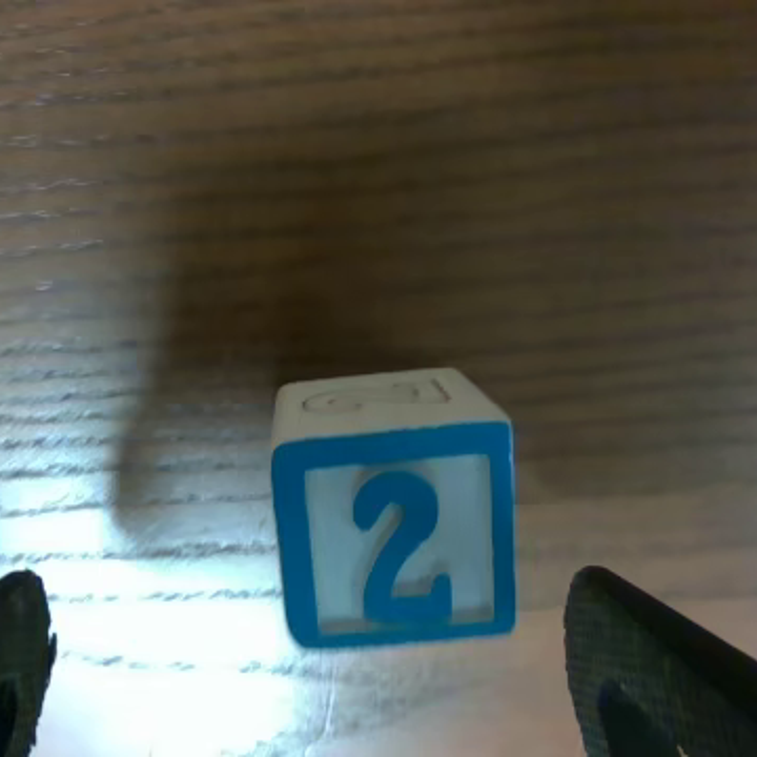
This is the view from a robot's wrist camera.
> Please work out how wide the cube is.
0.029 meters.
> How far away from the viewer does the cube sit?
0.080 meters.
